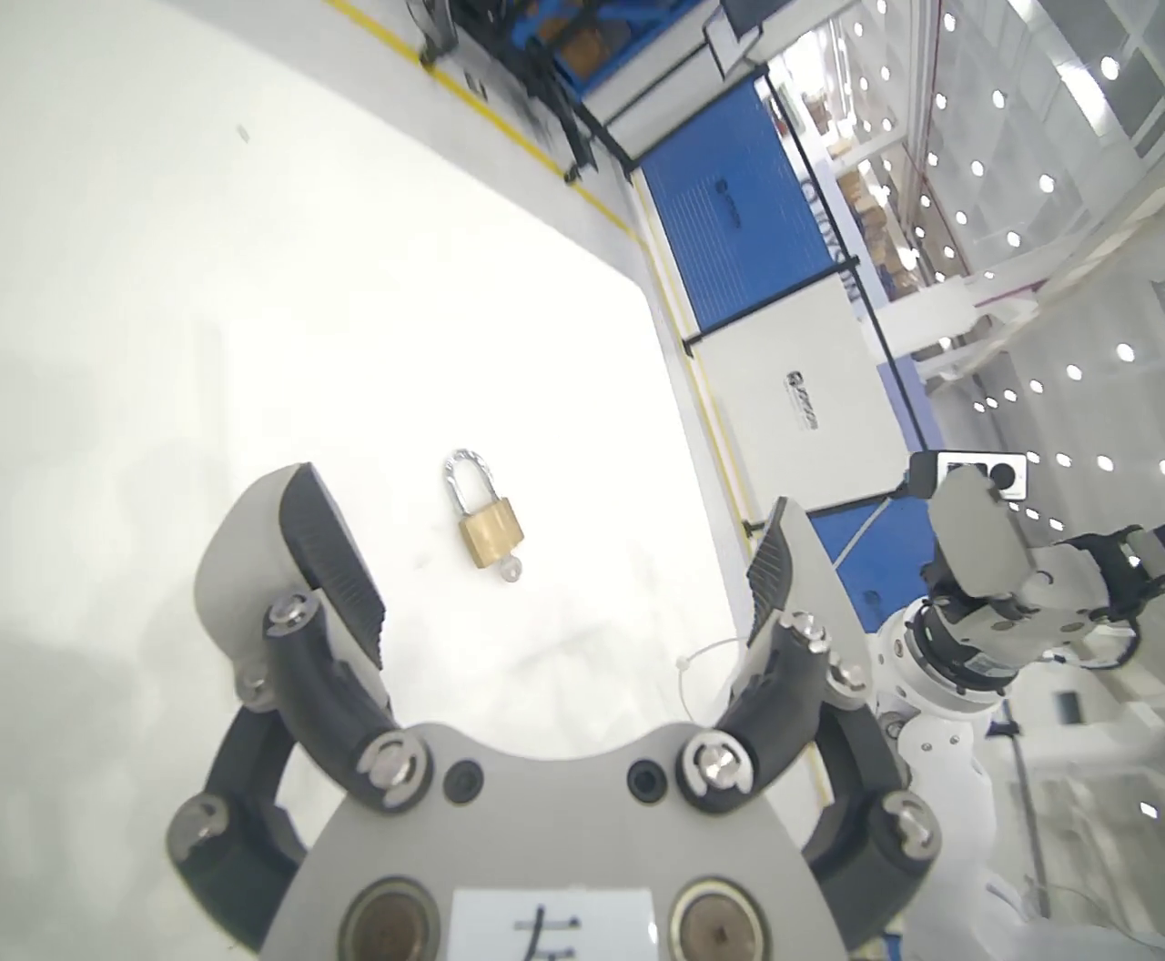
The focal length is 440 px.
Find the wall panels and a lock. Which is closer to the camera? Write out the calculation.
Wall panels: pixel (729, 236), depth ~ 287.5 cm
Lock: pixel (491, 532), depth ~ 29.1 cm
Compare the depths: 29.1 < 287.5
Closer: lock
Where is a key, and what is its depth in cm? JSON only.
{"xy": [512, 568], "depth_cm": 31.0}
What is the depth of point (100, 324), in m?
0.160
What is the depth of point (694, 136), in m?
2.854
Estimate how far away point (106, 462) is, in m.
0.155
